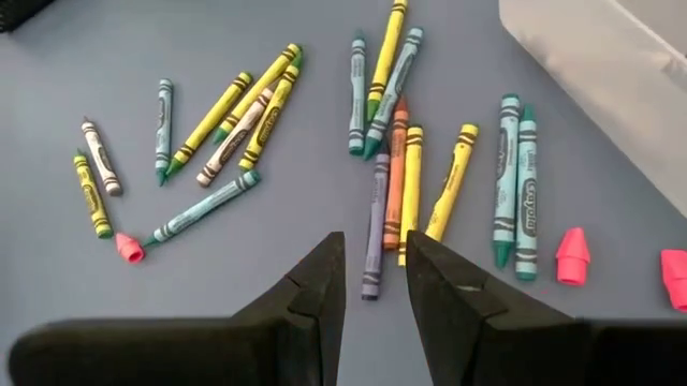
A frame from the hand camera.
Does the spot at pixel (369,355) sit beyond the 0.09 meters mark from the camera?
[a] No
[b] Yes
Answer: [b]
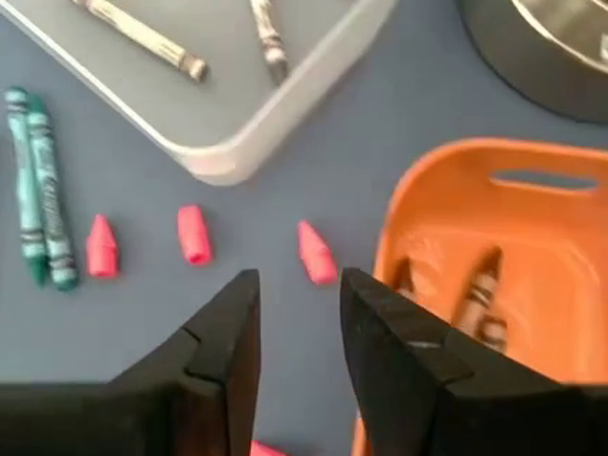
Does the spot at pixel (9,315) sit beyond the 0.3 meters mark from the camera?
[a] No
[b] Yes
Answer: [a]
